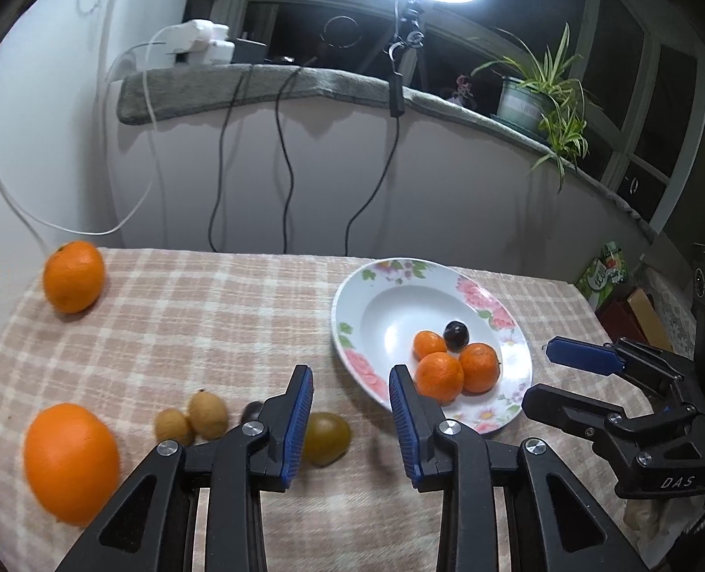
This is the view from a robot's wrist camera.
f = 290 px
How far away from the viewer does pixel (261, 281) sit? Answer: approx. 10.4 inches
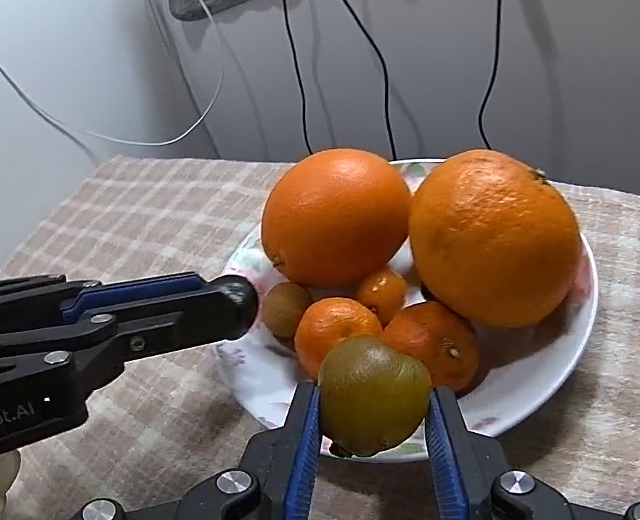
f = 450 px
How far away from the viewer does pixel (313, 284) sit? Answer: approx. 8.1 inches
